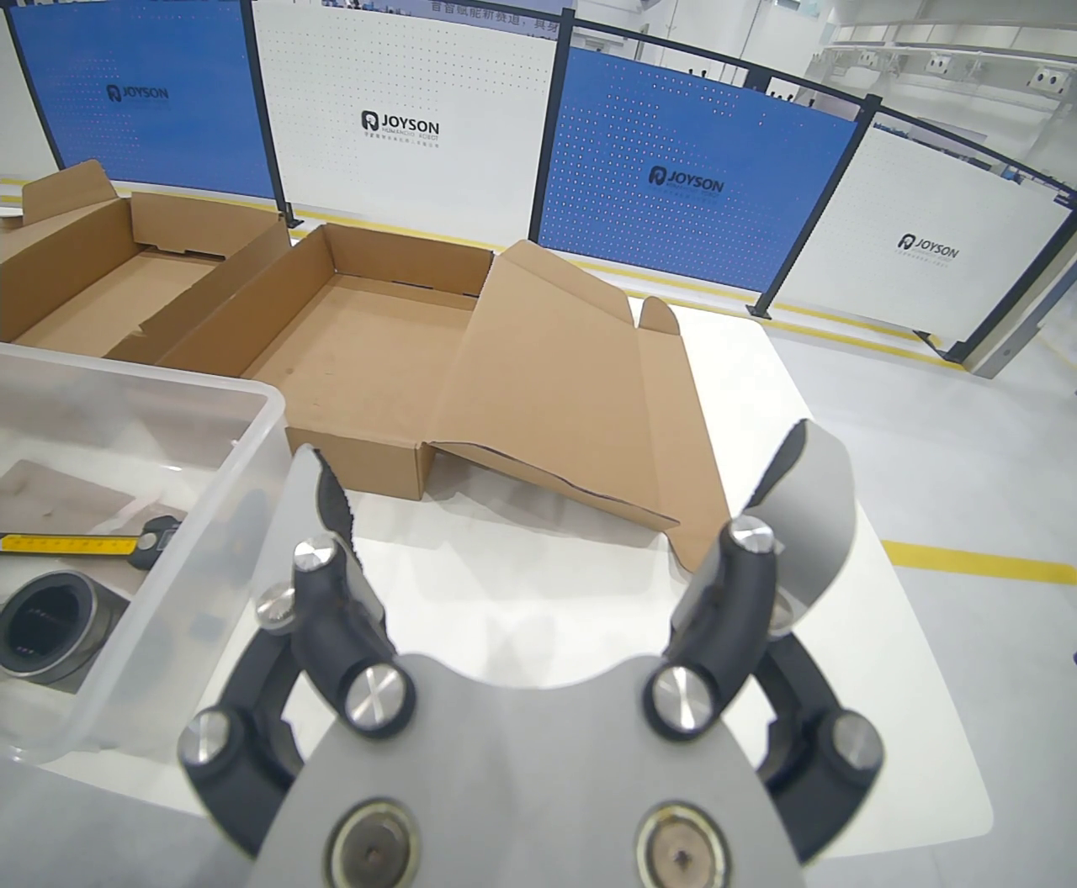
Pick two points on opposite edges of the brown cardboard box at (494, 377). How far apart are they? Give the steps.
Real size ≈ 48.2 cm
Edge pixels: (215, 311), (705, 428)
Apparent size = √((705 - 215)² + (428 - 311)²) = 504 px
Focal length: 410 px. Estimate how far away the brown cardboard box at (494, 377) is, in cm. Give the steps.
Depth = focal length × real size / apparent size = 410 × 48.2 / 504 = 39.2 cm
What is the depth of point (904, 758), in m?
0.24
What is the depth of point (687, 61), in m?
1.78
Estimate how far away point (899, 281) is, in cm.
224.6
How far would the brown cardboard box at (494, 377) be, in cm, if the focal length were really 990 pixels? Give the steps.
Depth = focal length × real size / apparent size = 990 × 48.2 / 504 = 94.7 cm
